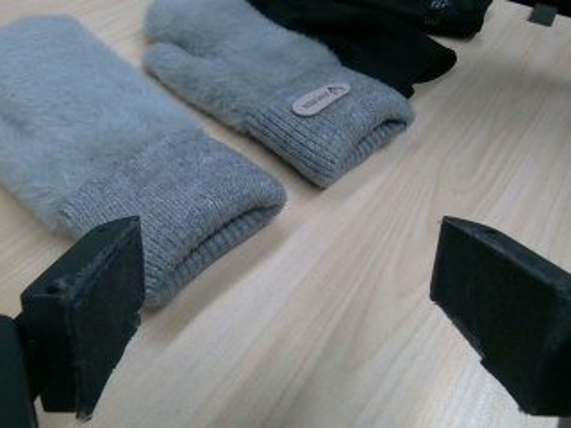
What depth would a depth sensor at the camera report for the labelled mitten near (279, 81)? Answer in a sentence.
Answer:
The depth is 9.2 inches.
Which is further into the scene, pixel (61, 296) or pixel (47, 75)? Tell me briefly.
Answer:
Farther: pixel (47, 75)
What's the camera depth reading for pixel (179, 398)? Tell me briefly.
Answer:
5.4 inches, roughly.
